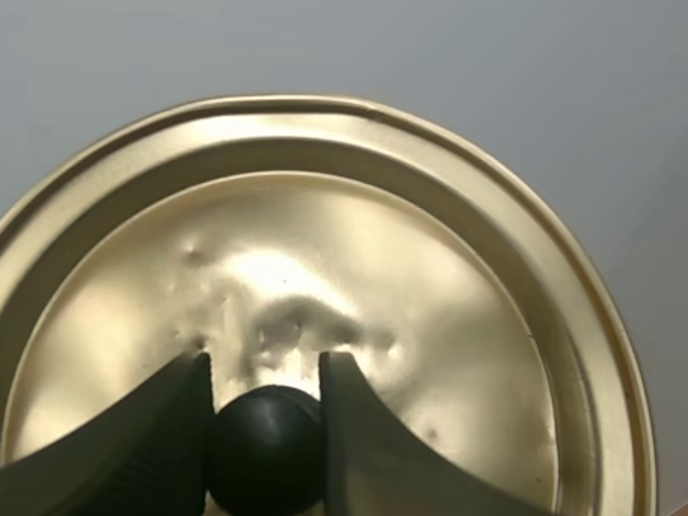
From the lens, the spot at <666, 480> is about 55.1 centimetres away.
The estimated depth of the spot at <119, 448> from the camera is 8.3 centimetres.
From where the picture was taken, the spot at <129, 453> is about 8.3 centimetres away.
